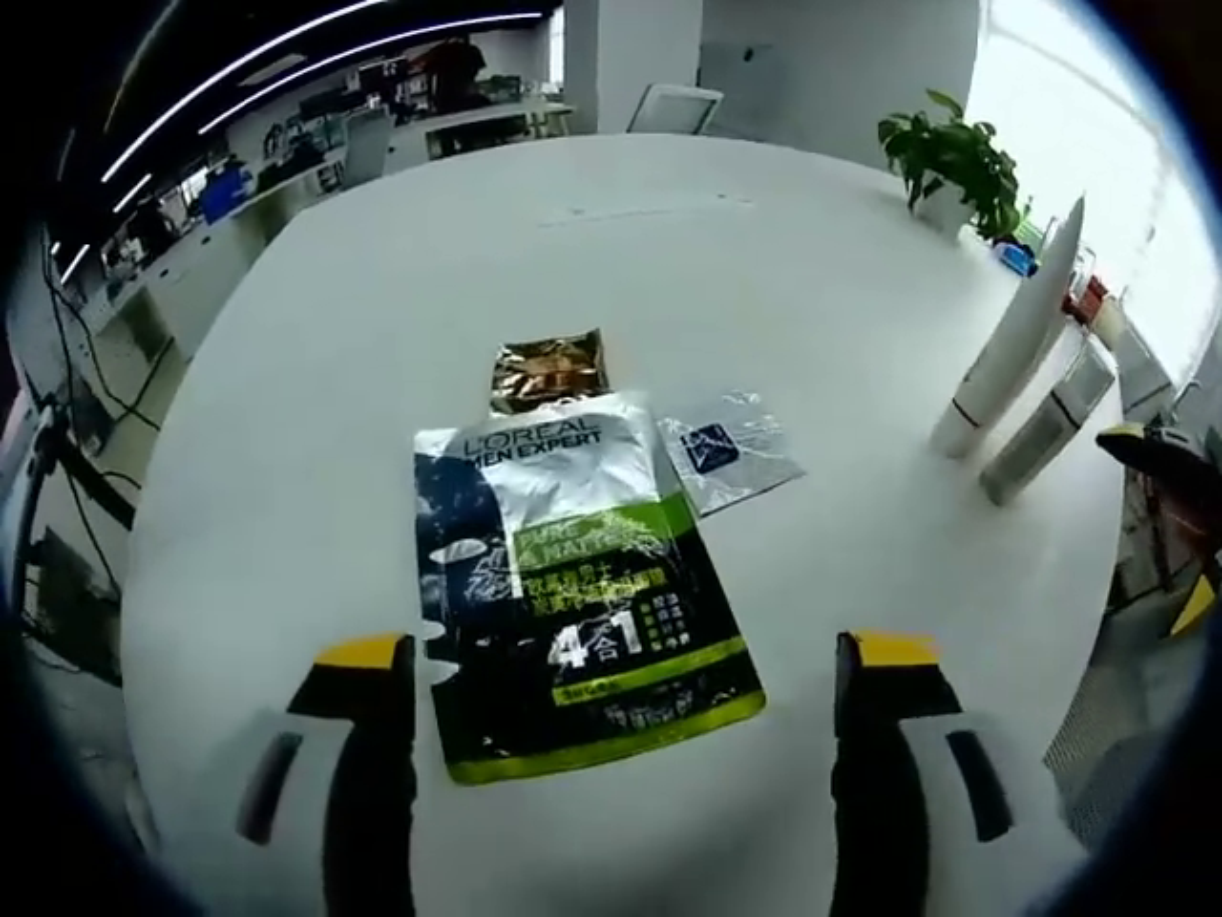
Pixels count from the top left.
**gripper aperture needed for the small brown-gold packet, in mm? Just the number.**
65

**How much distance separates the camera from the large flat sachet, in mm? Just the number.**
148

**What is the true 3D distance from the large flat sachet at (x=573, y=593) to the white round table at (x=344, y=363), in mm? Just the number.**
225

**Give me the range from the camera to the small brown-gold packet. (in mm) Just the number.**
220

